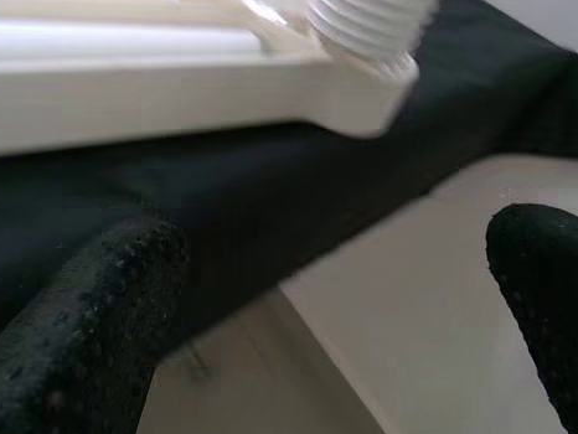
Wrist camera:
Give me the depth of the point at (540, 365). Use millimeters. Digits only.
85
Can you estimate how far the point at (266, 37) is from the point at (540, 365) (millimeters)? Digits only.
204
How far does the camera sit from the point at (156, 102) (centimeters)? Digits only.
19.6
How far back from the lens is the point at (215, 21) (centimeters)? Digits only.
24.0
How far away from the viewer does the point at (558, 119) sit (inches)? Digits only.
18.7
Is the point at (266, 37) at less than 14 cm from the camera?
no
